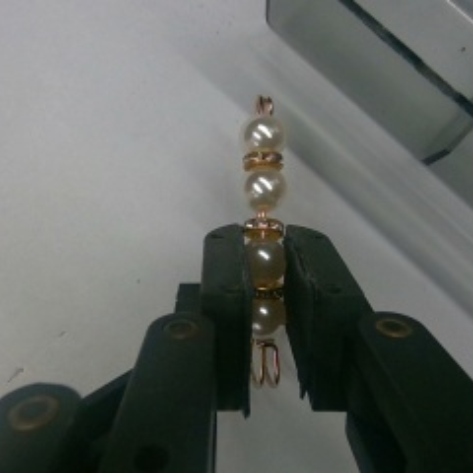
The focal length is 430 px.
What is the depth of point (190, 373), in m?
0.061
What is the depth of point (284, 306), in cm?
9.9
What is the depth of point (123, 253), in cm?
13.2
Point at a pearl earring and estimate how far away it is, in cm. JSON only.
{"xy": [263, 133], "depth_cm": 9.9}
